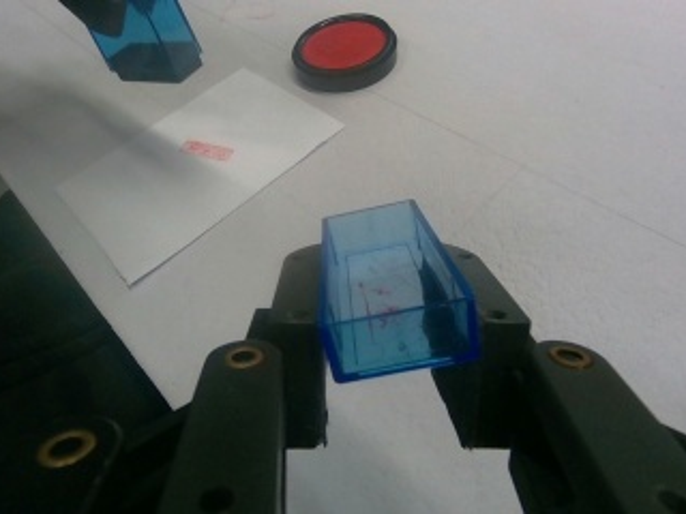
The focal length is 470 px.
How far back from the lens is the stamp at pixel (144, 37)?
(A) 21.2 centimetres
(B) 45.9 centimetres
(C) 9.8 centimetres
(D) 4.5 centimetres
A
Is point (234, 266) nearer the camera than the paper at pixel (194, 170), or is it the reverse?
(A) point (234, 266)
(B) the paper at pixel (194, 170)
A
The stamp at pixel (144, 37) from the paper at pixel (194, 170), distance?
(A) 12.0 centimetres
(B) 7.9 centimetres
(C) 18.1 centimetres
B
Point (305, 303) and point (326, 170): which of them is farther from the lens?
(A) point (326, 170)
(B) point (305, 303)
A
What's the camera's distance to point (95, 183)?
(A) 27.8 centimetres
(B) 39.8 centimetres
A
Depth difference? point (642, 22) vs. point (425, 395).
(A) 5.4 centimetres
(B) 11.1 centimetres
B
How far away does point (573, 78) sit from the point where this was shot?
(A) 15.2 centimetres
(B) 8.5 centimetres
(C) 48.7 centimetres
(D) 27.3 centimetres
D
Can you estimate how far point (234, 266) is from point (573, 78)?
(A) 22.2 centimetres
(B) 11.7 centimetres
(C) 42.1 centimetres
A
